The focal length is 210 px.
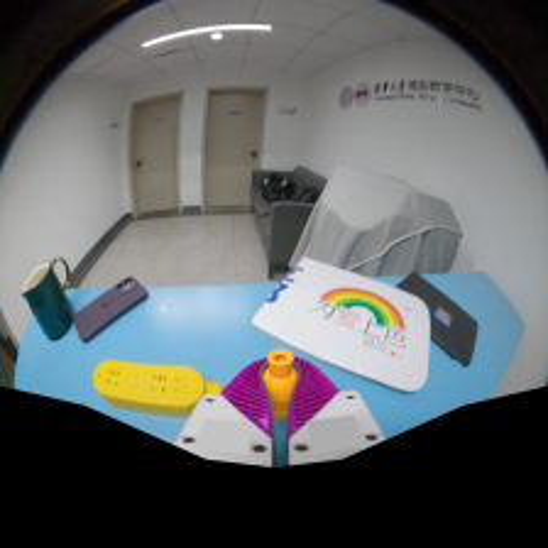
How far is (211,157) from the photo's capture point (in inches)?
112.34

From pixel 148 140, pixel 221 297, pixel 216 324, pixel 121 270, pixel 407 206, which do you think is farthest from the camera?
pixel 148 140

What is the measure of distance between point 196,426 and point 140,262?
2.239m

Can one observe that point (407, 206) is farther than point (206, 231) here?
No

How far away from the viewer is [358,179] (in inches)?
34.41

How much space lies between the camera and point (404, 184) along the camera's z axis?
0.754 metres

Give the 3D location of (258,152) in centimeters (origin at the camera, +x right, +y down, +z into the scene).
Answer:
(-25.6, -188.8, 297.4)

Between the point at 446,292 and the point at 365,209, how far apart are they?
43.1cm

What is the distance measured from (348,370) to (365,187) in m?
0.801

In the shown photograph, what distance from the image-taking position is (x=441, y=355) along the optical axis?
27.4 cm

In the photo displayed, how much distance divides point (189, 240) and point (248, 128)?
1.988 metres

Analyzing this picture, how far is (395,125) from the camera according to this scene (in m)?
1.126

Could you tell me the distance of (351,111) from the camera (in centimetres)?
160.9

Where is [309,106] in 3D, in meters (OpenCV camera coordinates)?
(0.539, -2.572, 2.504)

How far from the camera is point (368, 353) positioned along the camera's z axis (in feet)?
0.899

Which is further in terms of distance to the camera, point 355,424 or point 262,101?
point 262,101

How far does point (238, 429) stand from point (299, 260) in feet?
4.180

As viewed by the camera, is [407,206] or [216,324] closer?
[216,324]

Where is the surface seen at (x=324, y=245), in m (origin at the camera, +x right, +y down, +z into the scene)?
(0.215, -0.120, 0.906)

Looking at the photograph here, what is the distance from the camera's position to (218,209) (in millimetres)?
3236

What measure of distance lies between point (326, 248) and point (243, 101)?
305.2cm

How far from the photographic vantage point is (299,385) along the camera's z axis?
10.8 centimetres

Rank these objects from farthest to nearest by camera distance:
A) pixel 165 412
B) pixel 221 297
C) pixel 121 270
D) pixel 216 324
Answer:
pixel 121 270
pixel 221 297
pixel 216 324
pixel 165 412
